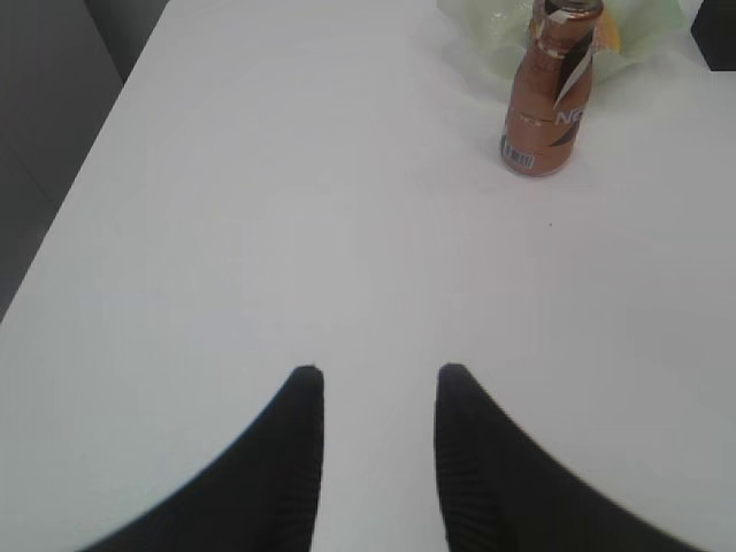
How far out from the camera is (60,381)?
1.280 ft

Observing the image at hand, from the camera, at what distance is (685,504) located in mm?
327

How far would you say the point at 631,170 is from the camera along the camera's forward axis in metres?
0.482

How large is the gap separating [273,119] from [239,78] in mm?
77

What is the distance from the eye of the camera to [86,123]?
0.870 metres

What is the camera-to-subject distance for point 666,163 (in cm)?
48.5

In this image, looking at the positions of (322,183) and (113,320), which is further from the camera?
(322,183)

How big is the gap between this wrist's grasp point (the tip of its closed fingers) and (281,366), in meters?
0.279

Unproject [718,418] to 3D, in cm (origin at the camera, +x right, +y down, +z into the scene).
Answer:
(21.7, 10.0, 35.5)

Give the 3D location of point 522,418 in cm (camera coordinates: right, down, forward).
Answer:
(9.7, 10.2, 36.1)

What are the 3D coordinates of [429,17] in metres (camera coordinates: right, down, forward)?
(0.067, -0.267, 0.636)

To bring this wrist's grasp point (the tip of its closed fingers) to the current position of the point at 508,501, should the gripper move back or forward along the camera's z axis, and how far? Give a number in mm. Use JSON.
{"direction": "back", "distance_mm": 50}

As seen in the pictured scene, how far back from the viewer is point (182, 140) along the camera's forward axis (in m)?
0.530

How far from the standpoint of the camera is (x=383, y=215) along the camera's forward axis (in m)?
0.465

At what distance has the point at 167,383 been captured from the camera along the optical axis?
38.6 centimetres

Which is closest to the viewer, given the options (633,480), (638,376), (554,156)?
(633,480)

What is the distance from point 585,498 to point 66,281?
45.1 centimetres

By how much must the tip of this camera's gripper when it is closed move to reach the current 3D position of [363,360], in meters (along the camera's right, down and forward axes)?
(-0.006, 0.040, 0.269)

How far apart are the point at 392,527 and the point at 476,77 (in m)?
0.422

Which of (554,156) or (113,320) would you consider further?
(554,156)

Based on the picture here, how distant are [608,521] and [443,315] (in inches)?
13.44

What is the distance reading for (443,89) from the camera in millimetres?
559

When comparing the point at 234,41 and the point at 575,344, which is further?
the point at 234,41

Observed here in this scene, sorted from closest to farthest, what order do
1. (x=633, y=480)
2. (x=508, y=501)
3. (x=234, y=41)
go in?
(x=508, y=501)
(x=633, y=480)
(x=234, y=41)

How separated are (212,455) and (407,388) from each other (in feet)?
0.428

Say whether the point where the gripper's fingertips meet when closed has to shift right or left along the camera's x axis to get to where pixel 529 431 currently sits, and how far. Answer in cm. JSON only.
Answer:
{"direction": "right", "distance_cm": 9.8}

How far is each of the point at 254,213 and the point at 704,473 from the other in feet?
1.190
